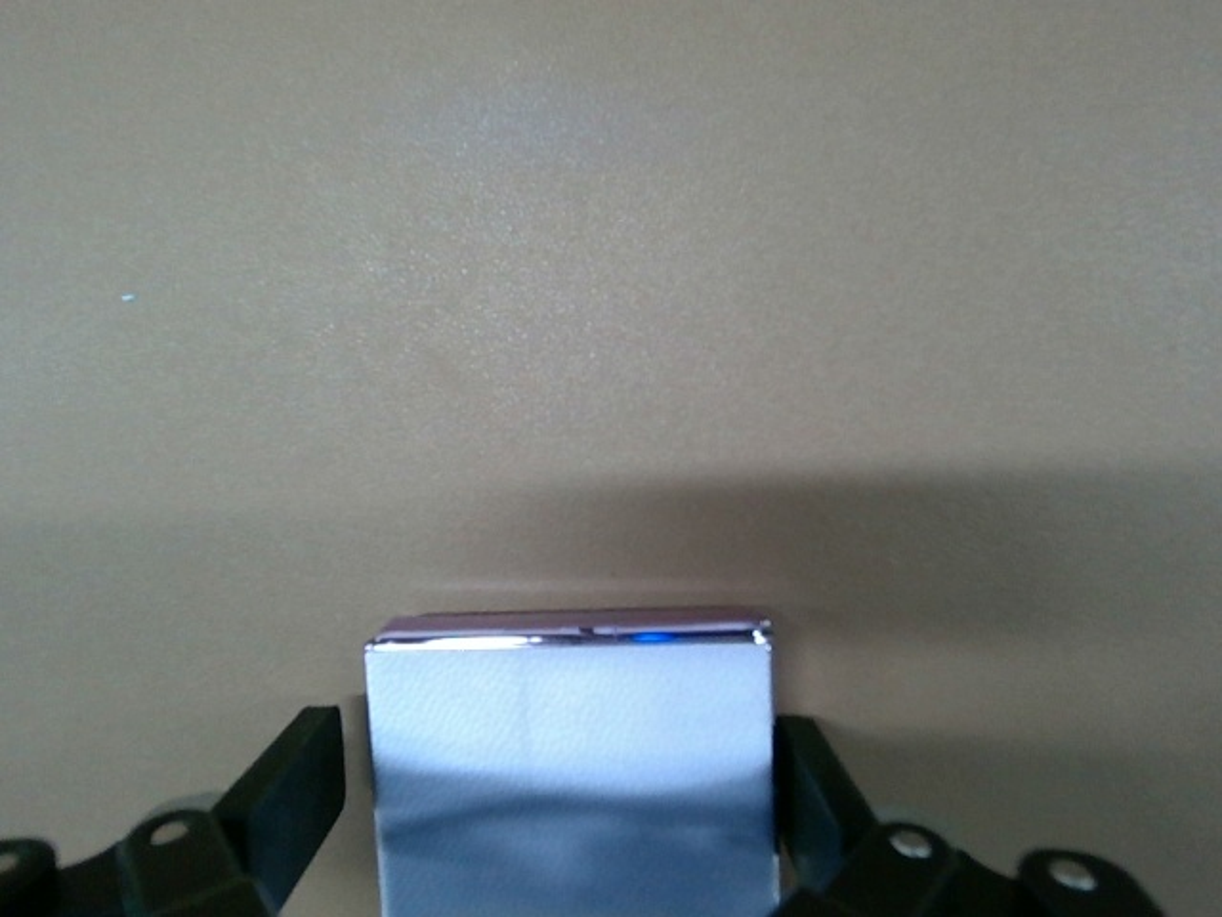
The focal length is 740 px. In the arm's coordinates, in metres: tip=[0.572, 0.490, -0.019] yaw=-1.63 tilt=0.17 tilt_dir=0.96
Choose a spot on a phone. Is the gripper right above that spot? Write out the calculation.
Phone: at (575, 759)
Spot straight below the gripper: (567, 730)
Gap right in the picture ≈ 0.009 m
Gap up in the picture ≈ 0.007 m, after correcting for the viewing angle (in raw pixels, the point is below the landing spot)
Picture right, in the arm's axes = (cos(yaw), sin(yaw)) = (cos(-1.63), sin(-1.63)) = (-0.059, -0.998)
Picture up, in the arm's axes = (-sin(yaw), cos(yaw)) = (0.998, -0.059)
Move = gap right × picture right + gap up × picture up = 0.009 × (-0.059, -0.998) + 0.007 × (0.998, -0.059) = (0.006, -0.009) m
New position = tip + move = (0.572, 0.490) + (0.006, -0.009) = (0.578, 0.481) m
Length of the move = √(0.006² + (-0.009)²) = 0.011 m
Lined up (within 0.02 m)? 0.011 < 0.02, so yes
